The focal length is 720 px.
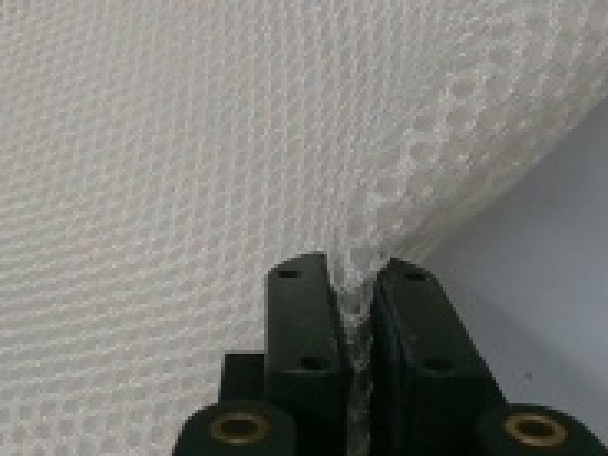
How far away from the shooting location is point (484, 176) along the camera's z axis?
111 mm

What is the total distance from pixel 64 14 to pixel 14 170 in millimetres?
44

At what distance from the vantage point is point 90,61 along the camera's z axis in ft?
0.604

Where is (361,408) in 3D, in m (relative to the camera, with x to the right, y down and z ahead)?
(0.008, 0.024, 0.093)

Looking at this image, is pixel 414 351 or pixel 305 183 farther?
pixel 305 183

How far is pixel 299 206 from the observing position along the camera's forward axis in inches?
5.74

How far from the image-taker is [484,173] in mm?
110

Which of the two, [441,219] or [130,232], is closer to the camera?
[441,219]

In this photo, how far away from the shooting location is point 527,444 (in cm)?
6.7

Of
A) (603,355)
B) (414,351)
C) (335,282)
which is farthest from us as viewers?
(603,355)

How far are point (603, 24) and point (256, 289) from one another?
0.239 ft

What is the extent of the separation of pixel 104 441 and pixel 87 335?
28mm

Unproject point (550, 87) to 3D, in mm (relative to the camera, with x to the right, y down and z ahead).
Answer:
(35, -20, 107)

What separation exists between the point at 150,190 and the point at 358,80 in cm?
5.3

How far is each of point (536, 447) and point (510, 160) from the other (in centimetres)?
5.6

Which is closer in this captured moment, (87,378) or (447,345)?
(447,345)

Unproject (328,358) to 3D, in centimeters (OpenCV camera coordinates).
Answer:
(0.3, 1.5, 8.0)

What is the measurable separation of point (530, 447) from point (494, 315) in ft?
0.240

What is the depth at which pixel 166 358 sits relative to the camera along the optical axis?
0.134m

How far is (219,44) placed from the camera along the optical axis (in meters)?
0.173

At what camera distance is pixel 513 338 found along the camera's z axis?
0.444 feet

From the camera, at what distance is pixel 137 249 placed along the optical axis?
0.158 metres

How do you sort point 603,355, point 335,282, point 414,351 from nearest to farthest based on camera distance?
point 414,351, point 335,282, point 603,355
